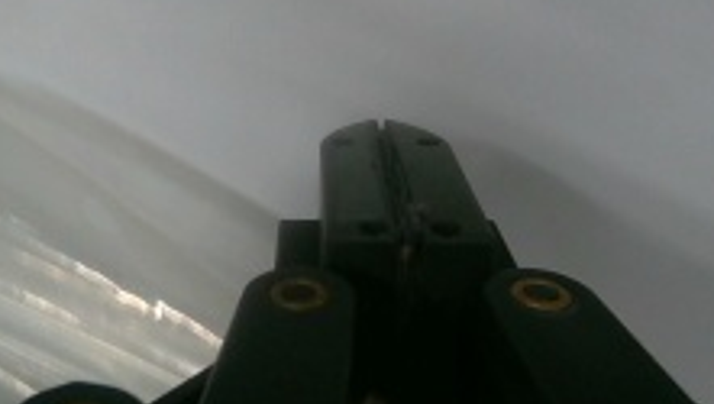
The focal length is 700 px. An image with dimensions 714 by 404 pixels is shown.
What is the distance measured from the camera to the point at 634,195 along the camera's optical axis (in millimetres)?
124

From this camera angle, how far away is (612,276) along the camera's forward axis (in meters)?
0.121

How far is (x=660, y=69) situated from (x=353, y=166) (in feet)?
0.225

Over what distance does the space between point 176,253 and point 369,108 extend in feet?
0.142

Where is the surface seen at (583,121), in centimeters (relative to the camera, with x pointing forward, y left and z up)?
(12.7, -4.0, 1.5)

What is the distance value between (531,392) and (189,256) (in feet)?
0.241

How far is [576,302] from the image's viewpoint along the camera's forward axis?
74 millimetres

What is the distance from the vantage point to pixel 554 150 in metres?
0.126

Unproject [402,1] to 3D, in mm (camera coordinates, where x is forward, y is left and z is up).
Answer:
(132, -8, 38)

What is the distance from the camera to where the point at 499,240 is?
8.6cm

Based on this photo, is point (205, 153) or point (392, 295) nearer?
point (392, 295)

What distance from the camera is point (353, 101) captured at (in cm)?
12.8

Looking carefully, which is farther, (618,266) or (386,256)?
(618,266)

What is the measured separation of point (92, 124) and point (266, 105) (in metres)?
0.033

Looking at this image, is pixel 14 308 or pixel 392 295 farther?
pixel 14 308

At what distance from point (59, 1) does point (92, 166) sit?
0.117 ft

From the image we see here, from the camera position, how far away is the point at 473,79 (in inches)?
5.07

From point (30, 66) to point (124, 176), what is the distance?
30 millimetres

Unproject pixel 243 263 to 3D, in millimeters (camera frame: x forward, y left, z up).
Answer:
(122, 20, -10)

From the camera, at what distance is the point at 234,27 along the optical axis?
13.2 centimetres

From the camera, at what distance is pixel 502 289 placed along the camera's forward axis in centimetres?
7.6
